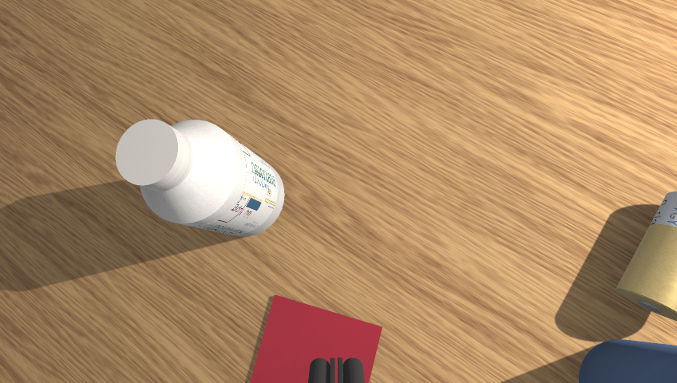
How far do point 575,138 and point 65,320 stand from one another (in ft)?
1.195

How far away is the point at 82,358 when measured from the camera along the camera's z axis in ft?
0.951

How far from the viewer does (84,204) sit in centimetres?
31.3

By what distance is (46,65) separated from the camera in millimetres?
343

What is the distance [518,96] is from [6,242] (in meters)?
0.385

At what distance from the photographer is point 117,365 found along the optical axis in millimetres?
284

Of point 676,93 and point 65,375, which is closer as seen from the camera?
point 676,93

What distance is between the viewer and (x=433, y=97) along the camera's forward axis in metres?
0.281

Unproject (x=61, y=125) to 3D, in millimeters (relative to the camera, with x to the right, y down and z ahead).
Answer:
(-217, -52, 330)

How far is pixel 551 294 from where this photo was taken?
0.246 metres

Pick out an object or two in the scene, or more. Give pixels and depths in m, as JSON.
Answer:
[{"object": "tile", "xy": [310, 340], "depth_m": 0.262}, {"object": "bottle", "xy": [200, 176], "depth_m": 0.197}, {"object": "battery", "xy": [655, 264], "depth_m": 0.214}]

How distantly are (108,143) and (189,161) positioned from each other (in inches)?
6.69

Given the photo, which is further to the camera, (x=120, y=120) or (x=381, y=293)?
(x=120, y=120)

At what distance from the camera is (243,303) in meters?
0.277

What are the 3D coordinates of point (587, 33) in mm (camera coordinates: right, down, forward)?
(161, -102, 271)

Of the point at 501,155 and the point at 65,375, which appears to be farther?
the point at 65,375

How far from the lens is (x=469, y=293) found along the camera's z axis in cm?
25.4

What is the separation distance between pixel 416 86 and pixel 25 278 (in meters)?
0.316
